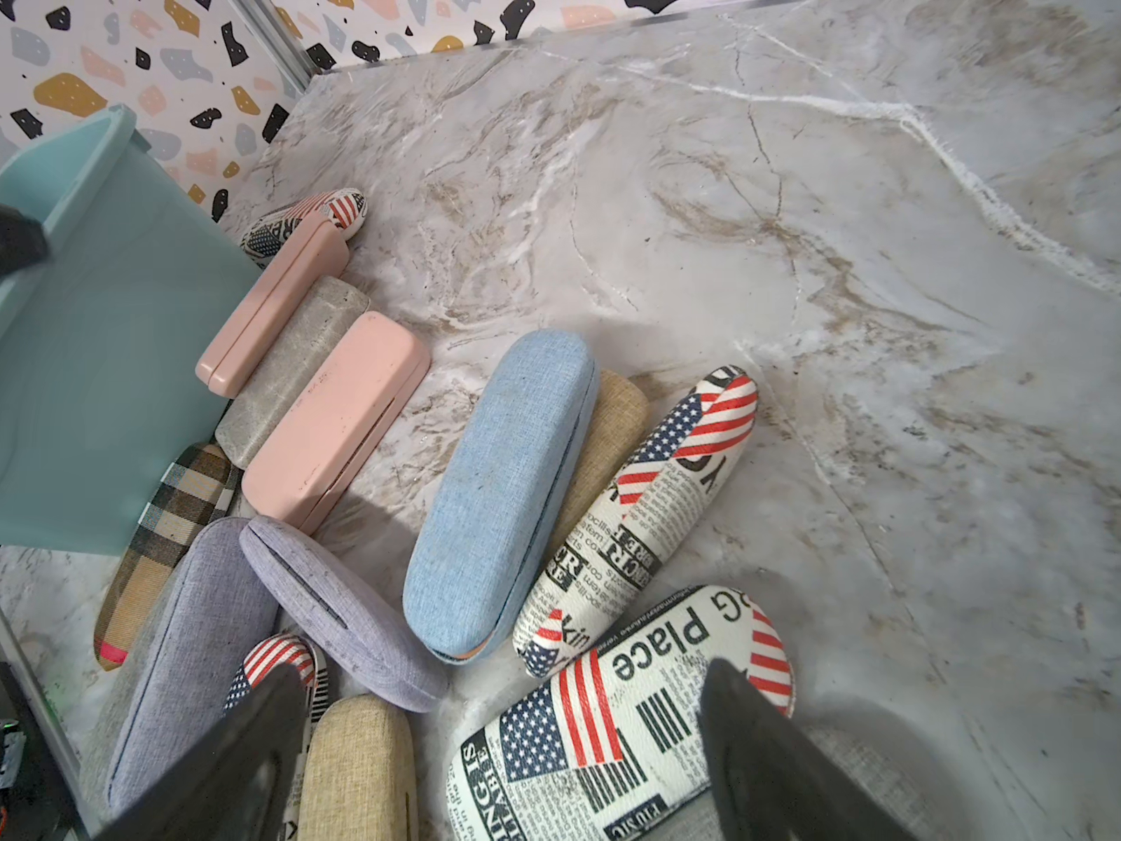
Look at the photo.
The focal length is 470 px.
* **the light blue case at [513, 462] z distance from camera:** 21.9 cm
* **the light blue case at [513, 462] width:** 5.9 cm
